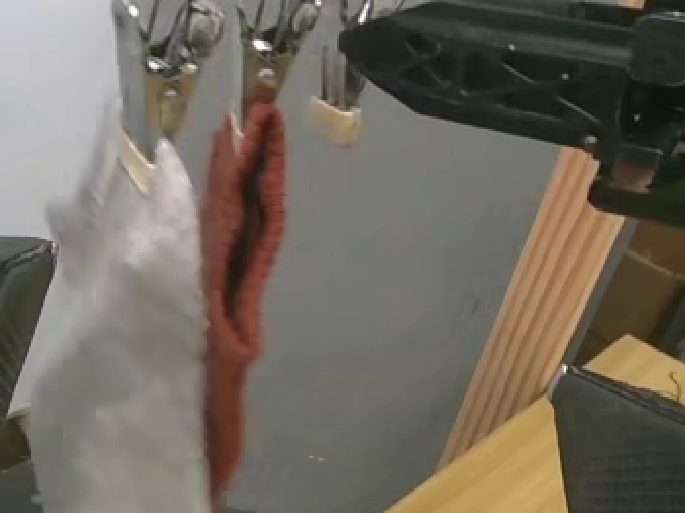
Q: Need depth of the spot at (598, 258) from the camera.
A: 590 mm
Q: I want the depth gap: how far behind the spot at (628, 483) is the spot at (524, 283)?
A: 609 mm
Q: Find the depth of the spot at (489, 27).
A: 179 mm
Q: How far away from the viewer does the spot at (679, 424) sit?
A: 86 mm
